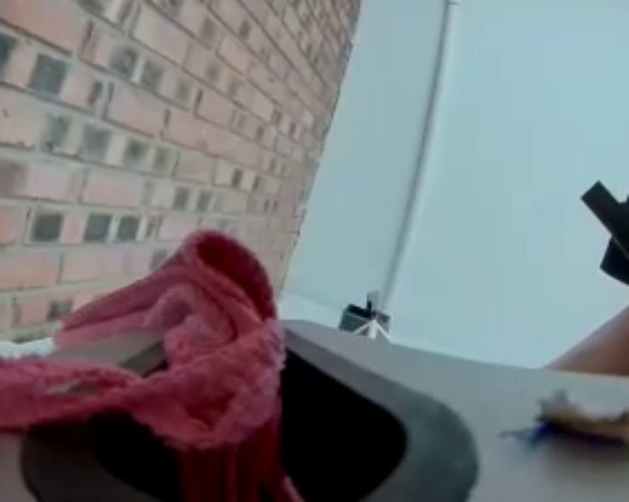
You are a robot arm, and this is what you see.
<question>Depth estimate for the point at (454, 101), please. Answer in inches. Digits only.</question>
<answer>44.1</answer>
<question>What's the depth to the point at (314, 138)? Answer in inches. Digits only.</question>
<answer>45.1</answer>
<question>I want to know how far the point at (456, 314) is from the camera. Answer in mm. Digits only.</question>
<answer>1189</answer>
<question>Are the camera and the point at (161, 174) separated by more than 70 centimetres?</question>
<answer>no</answer>
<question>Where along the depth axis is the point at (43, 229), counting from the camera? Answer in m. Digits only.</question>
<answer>0.354</answer>
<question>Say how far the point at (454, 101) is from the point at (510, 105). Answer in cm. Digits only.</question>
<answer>20.6</answer>
